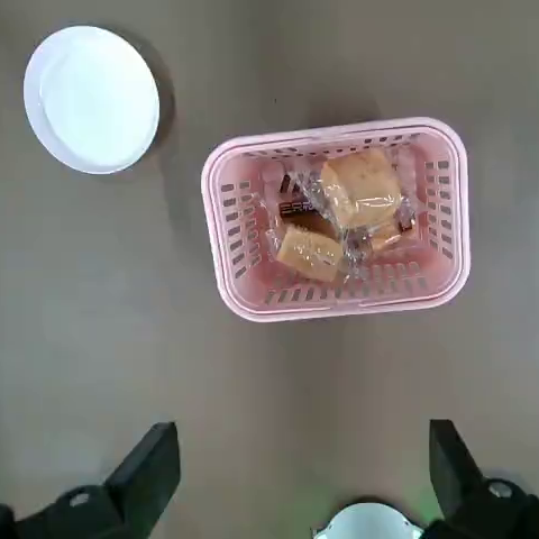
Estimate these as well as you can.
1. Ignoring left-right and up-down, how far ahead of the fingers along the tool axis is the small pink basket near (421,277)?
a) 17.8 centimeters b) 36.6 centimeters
b
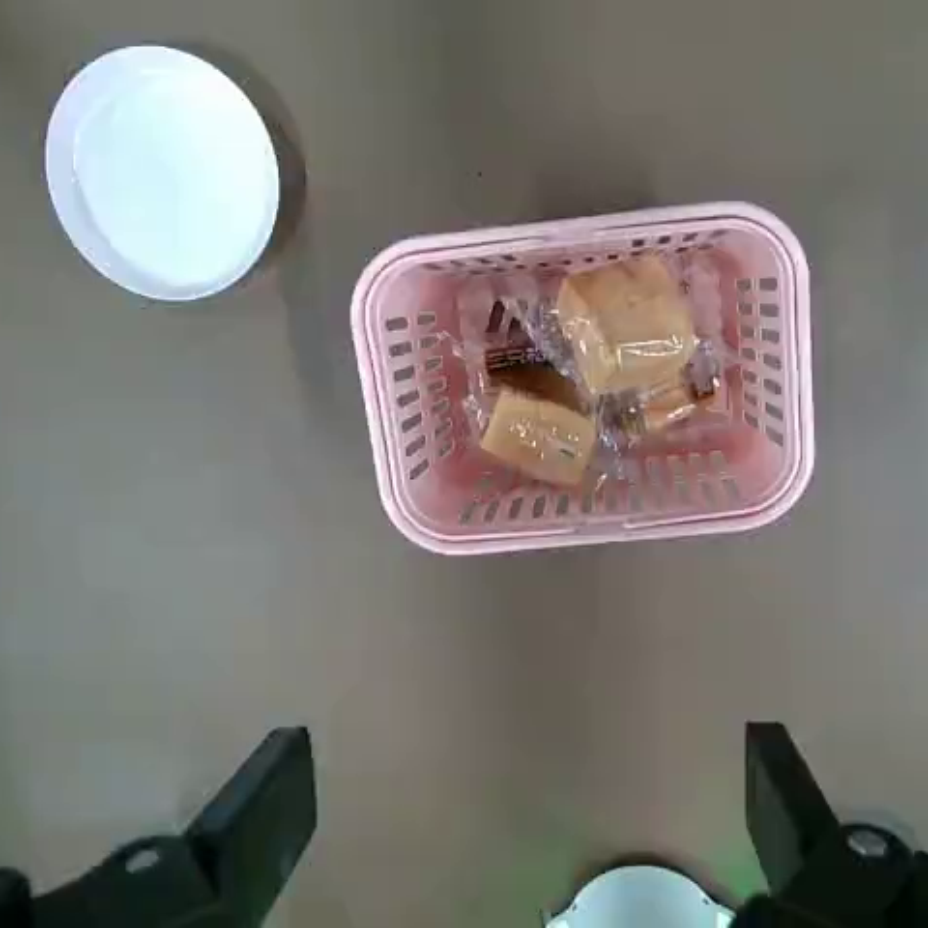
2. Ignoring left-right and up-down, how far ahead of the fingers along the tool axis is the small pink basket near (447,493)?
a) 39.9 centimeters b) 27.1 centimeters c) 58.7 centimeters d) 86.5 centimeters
a
